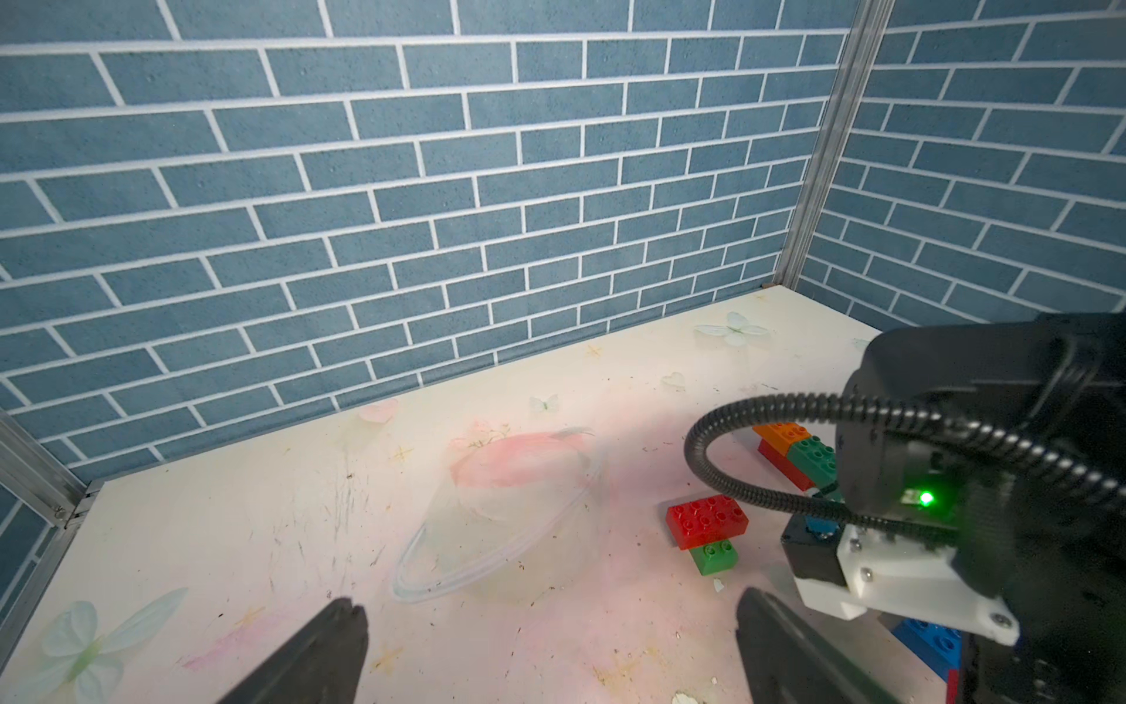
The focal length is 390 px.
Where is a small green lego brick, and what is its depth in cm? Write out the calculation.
Location: (713, 555)
Opposite edges: (695, 563), (736, 551)
Size in pixels = sqrt((736 - 695)^2 + (563 - 551)^2) = 43 px
Physical size: about 3.8 cm
Depth = focal length * physical size / size in pixels = 390 * 3.8 / 43 = 34.5 cm
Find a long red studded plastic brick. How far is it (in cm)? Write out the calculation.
Location: (709, 519)
Opposite edges: (670, 530), (742, 511)
Size in pixels = sqrt((742 - 670)^2 + (530 - 511)^2) = 74 px
Physical size: about 7.0 cm
Depth = focal length * physical size / size in pixels = 390 * 7.0 / 74 = 36.9 cm
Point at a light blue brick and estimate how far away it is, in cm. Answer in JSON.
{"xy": [217, 182], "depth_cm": 39.5}
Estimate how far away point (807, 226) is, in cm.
75.2
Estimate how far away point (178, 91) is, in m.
0.35
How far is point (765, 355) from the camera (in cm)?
60.4
